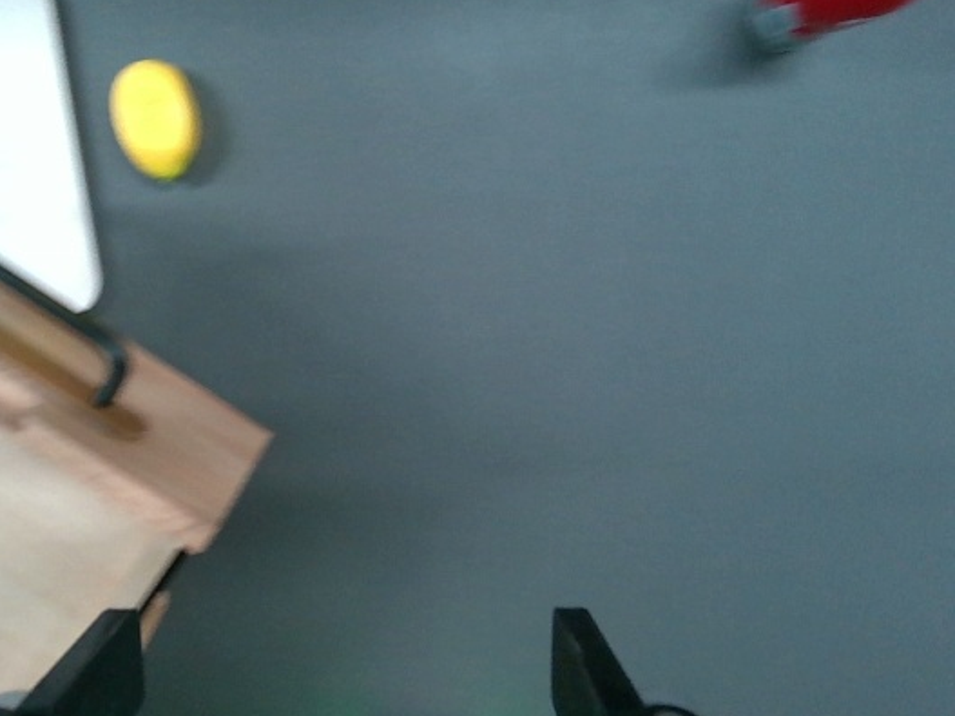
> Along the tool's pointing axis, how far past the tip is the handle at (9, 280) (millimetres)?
roughly 173 millimetres
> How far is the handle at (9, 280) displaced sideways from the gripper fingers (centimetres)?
left by 16.2 centimetres
